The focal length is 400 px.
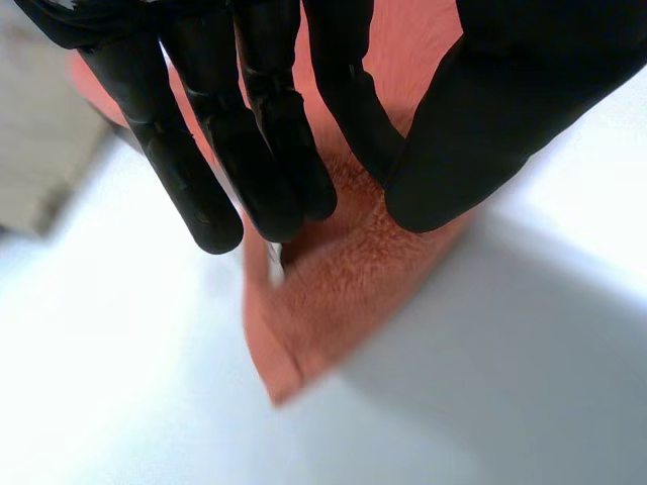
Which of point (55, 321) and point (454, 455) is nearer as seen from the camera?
point (454, 455)

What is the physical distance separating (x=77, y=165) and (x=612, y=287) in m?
0.435

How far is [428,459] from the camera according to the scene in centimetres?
22.2

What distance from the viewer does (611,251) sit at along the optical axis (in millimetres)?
235

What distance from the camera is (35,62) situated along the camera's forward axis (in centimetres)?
37.5

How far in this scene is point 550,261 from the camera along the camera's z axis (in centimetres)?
24.2

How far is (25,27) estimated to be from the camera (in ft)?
1.324

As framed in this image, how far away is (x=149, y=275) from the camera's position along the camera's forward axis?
12.37 inches

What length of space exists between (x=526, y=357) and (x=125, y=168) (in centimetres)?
35.4

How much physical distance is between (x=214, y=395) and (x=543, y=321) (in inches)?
8.36

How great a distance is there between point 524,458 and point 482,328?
7.1 centimetres

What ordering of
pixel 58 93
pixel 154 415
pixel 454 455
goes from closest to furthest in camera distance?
pixel 454 455
pixel 154 415
pixel 58 93

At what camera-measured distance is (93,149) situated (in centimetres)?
37.1

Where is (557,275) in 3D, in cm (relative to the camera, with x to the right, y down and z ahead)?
(14.1, 1.8, 23.9)

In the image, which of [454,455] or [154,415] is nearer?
[454,455]

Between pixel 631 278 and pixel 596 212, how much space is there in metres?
0.044

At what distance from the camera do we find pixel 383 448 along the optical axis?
0.230 meters

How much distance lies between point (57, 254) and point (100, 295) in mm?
72

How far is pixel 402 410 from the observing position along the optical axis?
234 mm

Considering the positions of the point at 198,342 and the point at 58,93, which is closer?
the point at 198,342

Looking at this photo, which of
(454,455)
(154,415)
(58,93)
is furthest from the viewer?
(58,93)

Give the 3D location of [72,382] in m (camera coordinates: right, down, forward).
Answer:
(-0.194, 0.105, 0.302)

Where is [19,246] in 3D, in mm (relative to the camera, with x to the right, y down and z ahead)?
(-295, 0, 380)
